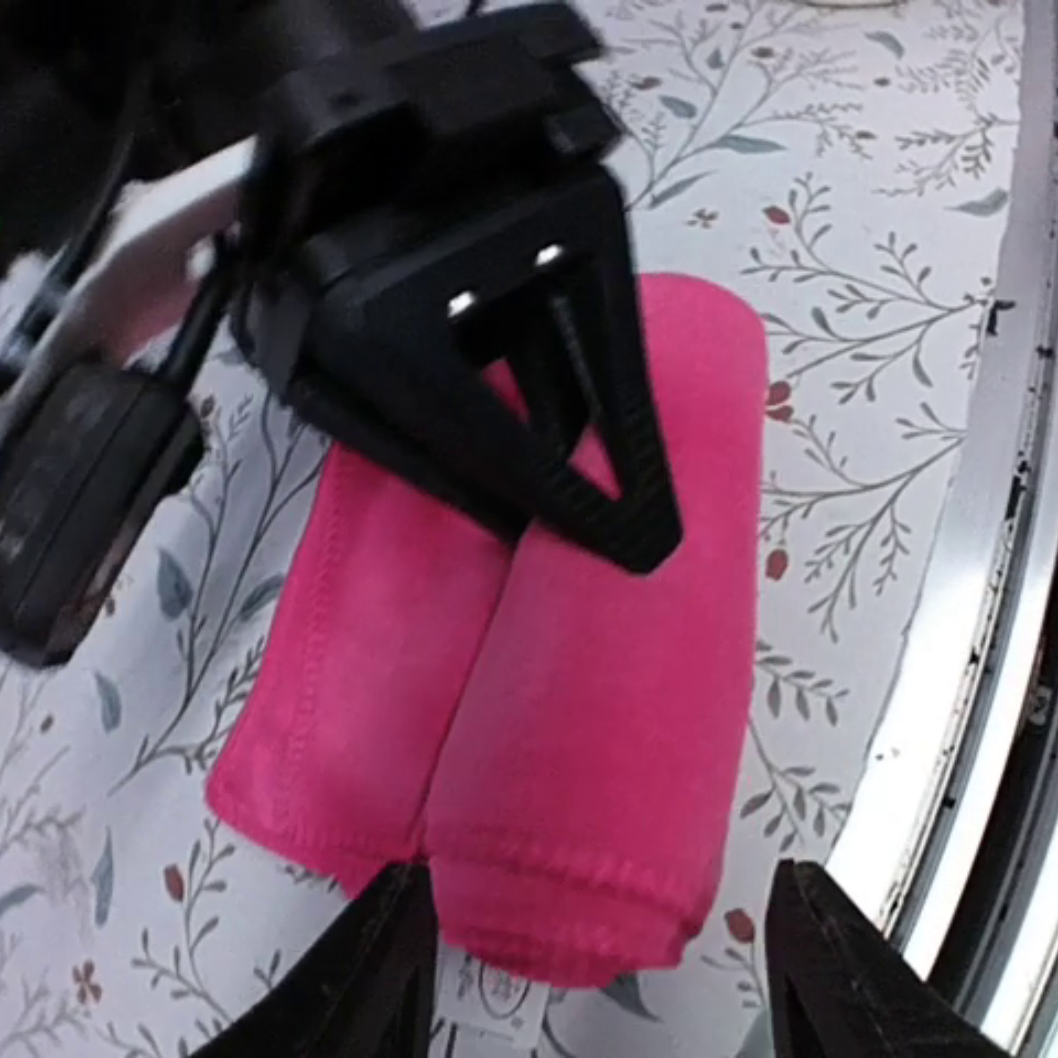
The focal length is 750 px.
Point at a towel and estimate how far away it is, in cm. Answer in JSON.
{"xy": [589, 759], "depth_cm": 12.3}
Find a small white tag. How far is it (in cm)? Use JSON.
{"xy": [490, 1001], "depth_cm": 14.9}
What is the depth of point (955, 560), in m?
0.18
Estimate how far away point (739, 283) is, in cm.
22.7
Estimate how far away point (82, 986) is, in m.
0.16
